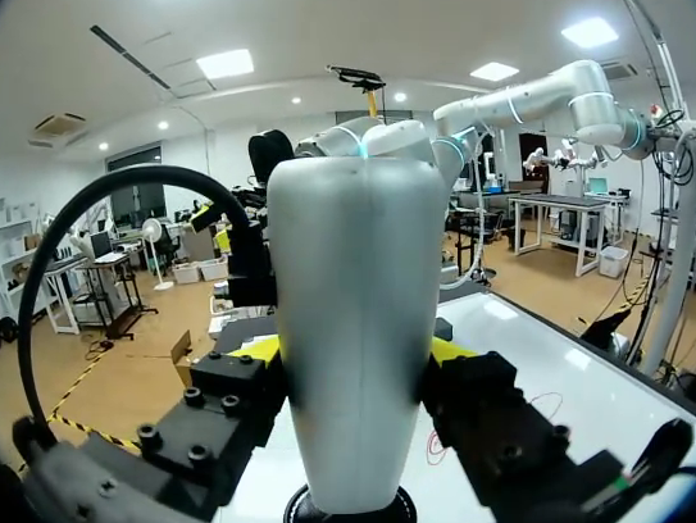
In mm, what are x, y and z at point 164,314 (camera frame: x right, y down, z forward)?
(-1956, 608, 2378)

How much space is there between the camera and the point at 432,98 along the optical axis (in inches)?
165.23

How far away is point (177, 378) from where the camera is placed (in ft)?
4.72

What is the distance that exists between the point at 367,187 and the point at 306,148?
36.7cm

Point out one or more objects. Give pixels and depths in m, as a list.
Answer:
- silver-grey cylindrical inspection probe (355, 326): 0.073 m

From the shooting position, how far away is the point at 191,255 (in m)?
3.61

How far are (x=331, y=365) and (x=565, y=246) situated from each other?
432.1cm

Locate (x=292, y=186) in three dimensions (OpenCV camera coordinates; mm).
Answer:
(-15, -19, 68)

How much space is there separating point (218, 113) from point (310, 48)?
7.302ft

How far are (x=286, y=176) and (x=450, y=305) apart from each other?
0.60m

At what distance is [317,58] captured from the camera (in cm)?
258.1

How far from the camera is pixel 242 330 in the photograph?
0.58 m

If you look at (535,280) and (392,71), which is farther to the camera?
(392,71)

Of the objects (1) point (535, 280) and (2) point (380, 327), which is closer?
(2) point (380, 327)

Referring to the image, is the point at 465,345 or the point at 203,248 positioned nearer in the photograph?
the point at 465,345

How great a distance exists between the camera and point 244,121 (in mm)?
4300

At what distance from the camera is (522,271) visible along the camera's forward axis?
2530mm

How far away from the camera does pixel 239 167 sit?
451.9cm
